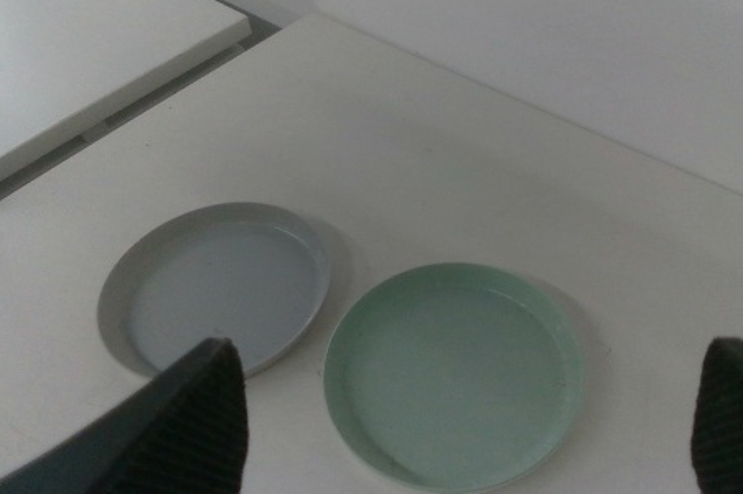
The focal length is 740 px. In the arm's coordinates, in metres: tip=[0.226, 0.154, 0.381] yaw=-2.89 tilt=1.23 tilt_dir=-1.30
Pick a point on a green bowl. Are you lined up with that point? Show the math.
Green bowl: pixel (452, 376)
Where the gripper would land, going straight down: below the picture
Error right in the picture ~ -0.010 m
Error up in the picture ~ 0.265 m
Picture right, in the arm's axes = (cos(yaw), sin(yaw)) = (cos(-2.89), sin(-2.89)) = (-0.969, -0.249)
Picture up, in the arm's axes = (-sin(yaw), cos(yaw)) = (0.249, -0.969)
Move = error right * picture right + error up * picture up = -0.010 * (-0.969, -0.249) + 0.265 * (0.249, -0.969) = (0.076, -0.254) m
Goal = tip + move = (0.226, 0.154) + (0.076, -0.254) = (0.302, -0.100) m
Distance to move = sqrt(0.076**2 + (-0.254)**2) = 0.265 m
Lined up (within 0.02 m)? 0.265 >= 0.02, so no
